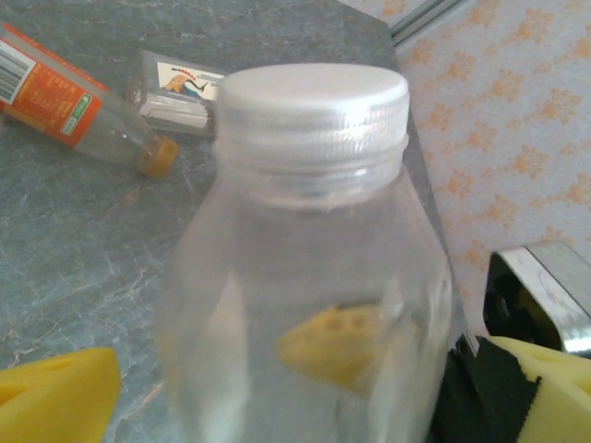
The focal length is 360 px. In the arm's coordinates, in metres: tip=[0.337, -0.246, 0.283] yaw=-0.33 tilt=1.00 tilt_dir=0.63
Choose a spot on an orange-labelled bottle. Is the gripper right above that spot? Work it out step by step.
Orange-labelled bottle: at (65, 111)
Going straight down, the gripper lands at: (78, 344)
Error right in the picture ≈ -0.046 m
Error up in the picture ≈ 0.168 m
Picture right, in the arm's axes = (cos(yaw), sin(yaw)) = (cos(-0.33), sin(-0.33)) = (0.946, -0.324)
Picture up, in the arm's axes = (-sin(yaw), cos(yaw)) = (0.324, 0.946)
Move = error right × picture right + error up × picture up = -0.046 × (0.946, -0.324) + 0.168 × (0.324, 0.946) = (0.011, 0.174) m
Goal = tip + move = (0.337, -0.246) + (0.011, 0.174) = (0.348, -0.072) m
Length of the move = √(0.011² + 0.174²) = 0.174 m
Lined up (within 0.02 m)? 0.174 ≥ 0.02, so no
